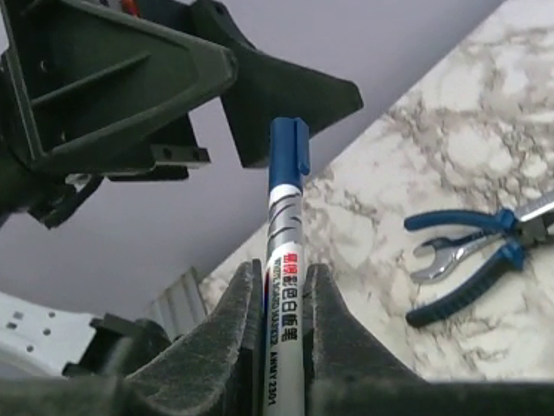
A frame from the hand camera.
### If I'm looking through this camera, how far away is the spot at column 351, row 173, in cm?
about 73.4 centimetres

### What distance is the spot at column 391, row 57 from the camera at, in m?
about 0.805 metres

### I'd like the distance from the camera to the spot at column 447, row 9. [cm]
about 80.2 centimetres

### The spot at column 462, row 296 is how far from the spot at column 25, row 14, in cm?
about 36.8 centimetres

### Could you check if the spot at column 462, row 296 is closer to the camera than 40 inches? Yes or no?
yes

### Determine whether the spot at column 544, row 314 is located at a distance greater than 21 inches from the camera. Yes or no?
no

